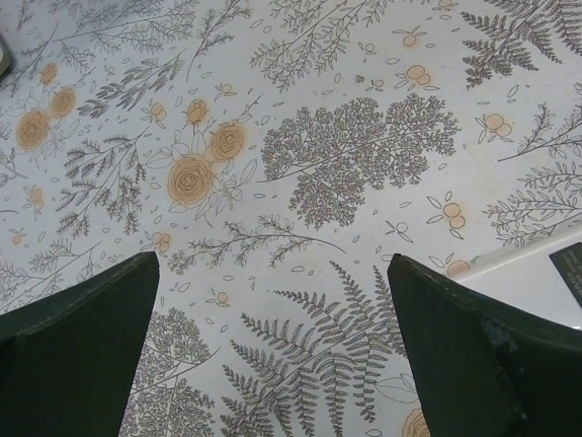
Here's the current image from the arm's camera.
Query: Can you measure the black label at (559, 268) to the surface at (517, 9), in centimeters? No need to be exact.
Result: Roughly 16 cm.
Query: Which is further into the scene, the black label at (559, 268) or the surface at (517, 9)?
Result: The surface at (517, 9).
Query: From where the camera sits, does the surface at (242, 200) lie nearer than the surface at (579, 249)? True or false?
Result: False.
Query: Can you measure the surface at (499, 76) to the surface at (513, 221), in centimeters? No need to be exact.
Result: Roughly 9 cm.
